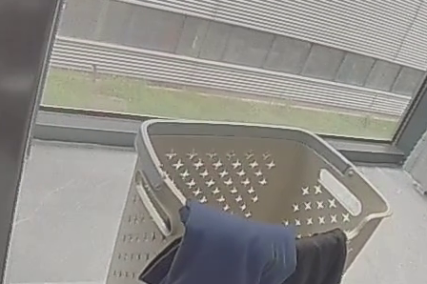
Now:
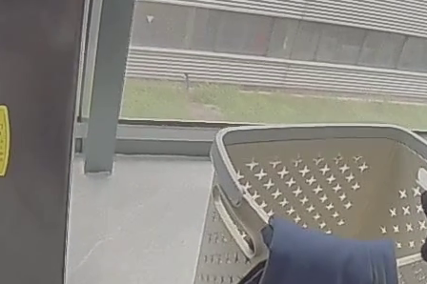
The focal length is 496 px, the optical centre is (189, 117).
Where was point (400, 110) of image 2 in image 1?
[301, 114]
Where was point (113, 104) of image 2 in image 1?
[35, 89]
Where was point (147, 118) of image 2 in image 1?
[63, 106]
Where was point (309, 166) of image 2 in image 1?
[222, 160]
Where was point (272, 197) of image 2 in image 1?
[187, 186]
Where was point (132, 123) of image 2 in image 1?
[52, 110]
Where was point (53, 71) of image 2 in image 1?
[24, 60]
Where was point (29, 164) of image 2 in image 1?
out of view
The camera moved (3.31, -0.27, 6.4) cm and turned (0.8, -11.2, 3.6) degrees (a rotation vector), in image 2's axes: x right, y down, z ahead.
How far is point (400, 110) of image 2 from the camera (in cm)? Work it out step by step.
Same point in image 1: (301, 114)
Lens distortion: too large to triangulate
Estimated depth ≈ 146.9 cm
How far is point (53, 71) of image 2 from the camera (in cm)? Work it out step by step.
Same point in image 1: (24, 60)
Lens distortion: too large to triangulate
Estimated depth ≈ 30.5 cm
